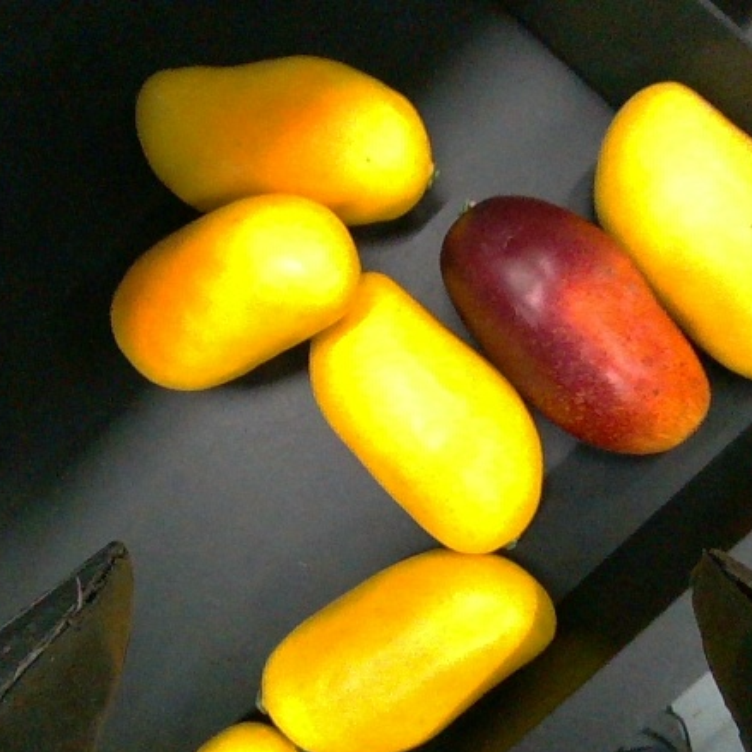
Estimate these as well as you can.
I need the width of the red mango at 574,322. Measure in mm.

Roughly 58 millimeters.

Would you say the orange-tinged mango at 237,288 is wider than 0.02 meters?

yes

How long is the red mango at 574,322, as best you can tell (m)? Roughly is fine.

Probably 0.11 meters.

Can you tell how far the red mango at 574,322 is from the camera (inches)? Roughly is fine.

The red mango at 574,322 sits about 9 inches away.

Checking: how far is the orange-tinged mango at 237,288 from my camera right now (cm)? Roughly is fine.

The depth is 23 centimeters.

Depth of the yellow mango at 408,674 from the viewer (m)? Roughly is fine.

Maybe 0.24 meters.

